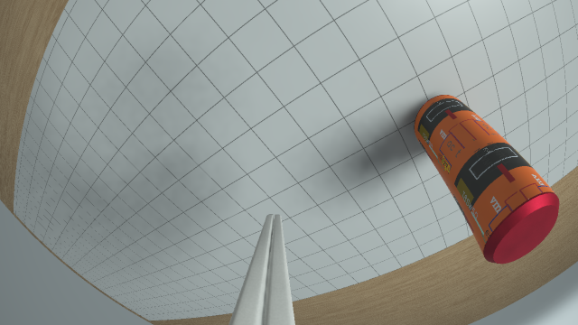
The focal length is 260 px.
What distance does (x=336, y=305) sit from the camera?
220.2cm

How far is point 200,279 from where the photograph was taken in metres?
0.38

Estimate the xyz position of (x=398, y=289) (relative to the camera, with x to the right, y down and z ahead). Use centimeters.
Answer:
(99.5, 115.1, 199.7)

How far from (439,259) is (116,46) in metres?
2.24

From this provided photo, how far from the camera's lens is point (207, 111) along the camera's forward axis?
21.1cm

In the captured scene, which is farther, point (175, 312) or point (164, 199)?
point (175, 312)

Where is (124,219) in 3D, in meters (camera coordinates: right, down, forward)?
(-0.236, 0.082, 0.311)

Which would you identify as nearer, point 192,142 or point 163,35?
point 163,35

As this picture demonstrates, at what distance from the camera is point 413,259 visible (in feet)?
1.03

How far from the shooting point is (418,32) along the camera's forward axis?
0.16 m

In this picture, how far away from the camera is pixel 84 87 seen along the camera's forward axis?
200 millimetres

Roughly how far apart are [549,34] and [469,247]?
209.3 centimetres

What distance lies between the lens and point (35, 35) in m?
0.89

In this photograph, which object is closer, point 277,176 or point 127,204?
point 277,176

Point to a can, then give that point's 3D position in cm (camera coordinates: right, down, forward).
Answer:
(487, 180), at (10.3, 0.9, 10.6)

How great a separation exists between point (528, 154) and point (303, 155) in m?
0.27

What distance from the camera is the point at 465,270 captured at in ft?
6.02

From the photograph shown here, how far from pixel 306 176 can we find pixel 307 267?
158 mm
